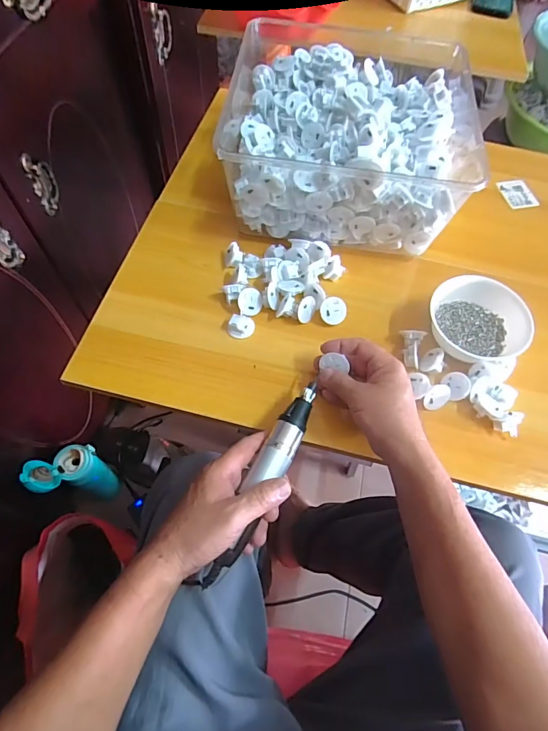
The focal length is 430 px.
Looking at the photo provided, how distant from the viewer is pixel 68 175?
618 millimetres

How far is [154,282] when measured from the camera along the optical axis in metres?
0.544

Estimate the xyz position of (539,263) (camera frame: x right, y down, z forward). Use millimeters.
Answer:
(368, -141, 592)

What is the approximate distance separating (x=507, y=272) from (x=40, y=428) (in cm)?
78.0

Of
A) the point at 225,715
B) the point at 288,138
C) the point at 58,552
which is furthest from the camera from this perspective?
the point at 58,552

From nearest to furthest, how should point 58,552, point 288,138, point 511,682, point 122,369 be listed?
point 511,682
point 122,369
point 288,138
point 58,552

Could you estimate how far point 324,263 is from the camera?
551 millimetres

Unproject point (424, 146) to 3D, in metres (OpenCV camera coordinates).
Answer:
(0.180, -0.261, 0.509)

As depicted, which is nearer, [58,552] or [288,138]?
[288,138]

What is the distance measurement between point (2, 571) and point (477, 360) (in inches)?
29.59

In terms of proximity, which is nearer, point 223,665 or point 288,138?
point 223,665

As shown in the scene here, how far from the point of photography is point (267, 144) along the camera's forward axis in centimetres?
53.7

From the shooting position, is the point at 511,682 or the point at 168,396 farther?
the point at 168,396

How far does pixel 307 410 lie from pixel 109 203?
21.75 inches

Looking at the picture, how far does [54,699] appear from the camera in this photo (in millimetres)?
296

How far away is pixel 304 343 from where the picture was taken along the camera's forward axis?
0.515 meters

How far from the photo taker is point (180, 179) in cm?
62.3

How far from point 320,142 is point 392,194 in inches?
5.17

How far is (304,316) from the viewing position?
1.699 feet

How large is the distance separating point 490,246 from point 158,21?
623 millimetres

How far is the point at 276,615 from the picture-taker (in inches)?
31.03

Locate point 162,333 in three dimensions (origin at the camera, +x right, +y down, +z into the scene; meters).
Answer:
(-0.134, -0.039, 0.514)

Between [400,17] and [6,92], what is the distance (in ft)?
2.301
